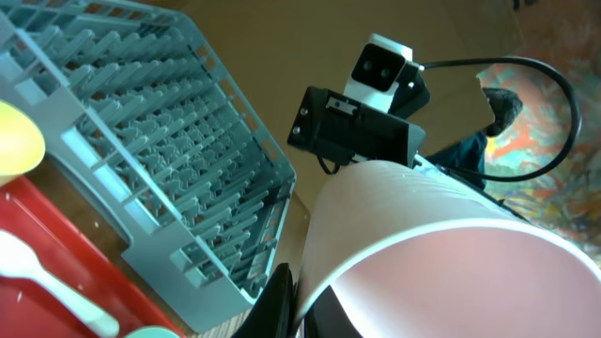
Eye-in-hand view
Q: To get the white spoon at (20, 263) out of the picture by the longest sideways route, do I slide it left or right? Answer in JSON.
A: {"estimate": "right"}
Q: Sharing only one half of the picture, right or left, which half would mostly show the white spoon at (20, 263)? Answer in JSON.
A: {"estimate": "left"}
